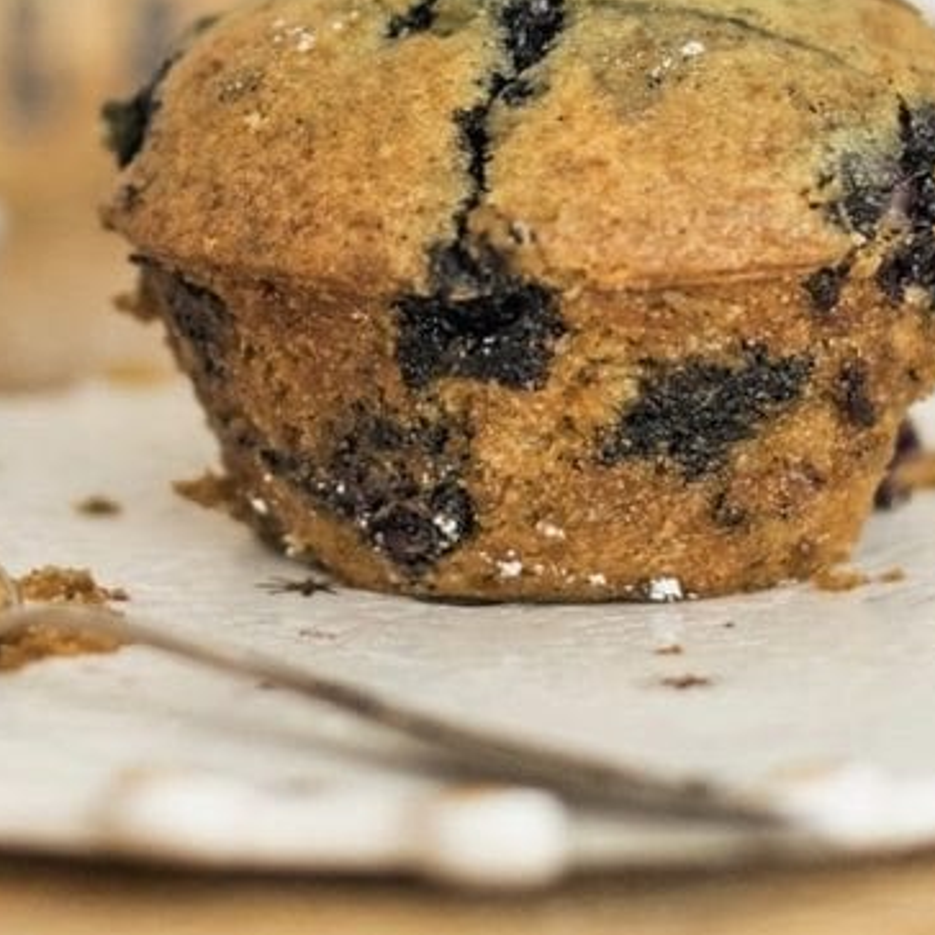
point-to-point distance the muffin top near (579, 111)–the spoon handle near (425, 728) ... 60 mm
